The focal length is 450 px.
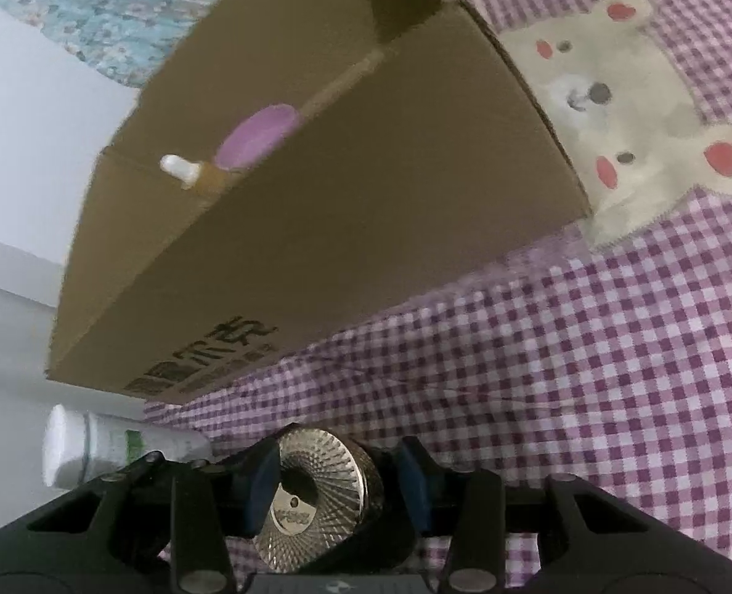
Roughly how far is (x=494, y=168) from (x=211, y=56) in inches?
10.16

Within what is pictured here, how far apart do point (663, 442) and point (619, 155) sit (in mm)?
115

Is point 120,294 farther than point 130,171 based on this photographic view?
No

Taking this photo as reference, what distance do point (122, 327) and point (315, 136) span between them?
5.49 inches

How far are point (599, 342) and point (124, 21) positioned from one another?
1112mm

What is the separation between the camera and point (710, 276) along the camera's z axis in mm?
129

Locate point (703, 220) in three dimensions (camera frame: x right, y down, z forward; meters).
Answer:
(0.125, -0.031, 0.135)

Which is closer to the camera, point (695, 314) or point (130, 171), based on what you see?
point (695, 314)

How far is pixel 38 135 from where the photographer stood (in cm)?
71.8

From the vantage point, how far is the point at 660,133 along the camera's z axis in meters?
0.16

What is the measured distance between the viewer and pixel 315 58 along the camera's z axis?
0.31 meters

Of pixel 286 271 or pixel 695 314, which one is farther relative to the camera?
pixel 286 271

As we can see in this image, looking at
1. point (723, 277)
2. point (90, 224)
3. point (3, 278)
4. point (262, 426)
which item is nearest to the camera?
point (723, 277)

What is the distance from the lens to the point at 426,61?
0.10m

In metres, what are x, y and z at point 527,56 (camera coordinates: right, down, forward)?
(0.088, -0.131, 0.215)

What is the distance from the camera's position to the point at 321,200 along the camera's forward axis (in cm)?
14.5

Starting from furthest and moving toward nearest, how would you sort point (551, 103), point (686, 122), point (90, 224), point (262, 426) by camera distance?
point (90, 224)
point (262, 426)
point (551, 103)
point (686, 122)

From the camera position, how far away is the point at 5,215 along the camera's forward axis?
642mm

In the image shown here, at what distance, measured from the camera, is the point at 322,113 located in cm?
11.5

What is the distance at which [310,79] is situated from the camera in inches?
12.74

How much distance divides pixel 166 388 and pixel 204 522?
9.34 inches

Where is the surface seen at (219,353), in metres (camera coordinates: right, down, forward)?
(-0.078, 0.029, 0.239)

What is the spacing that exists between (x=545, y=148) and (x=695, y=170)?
0.07m
